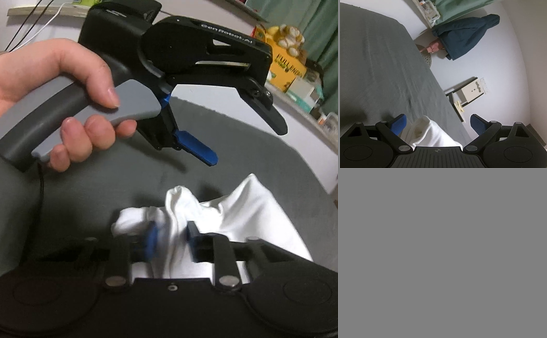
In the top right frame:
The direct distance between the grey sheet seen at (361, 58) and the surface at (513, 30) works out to 2.29 m.
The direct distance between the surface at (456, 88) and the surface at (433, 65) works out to 0.57 m.
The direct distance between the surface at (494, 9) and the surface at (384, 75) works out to 2.05 m.
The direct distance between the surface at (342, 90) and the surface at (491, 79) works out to 2.16 m.
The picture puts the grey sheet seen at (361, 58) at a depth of 0.19 m.
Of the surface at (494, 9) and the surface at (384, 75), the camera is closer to the surface at (384, 75).
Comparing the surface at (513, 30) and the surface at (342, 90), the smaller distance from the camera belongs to the surface at (342, 90).
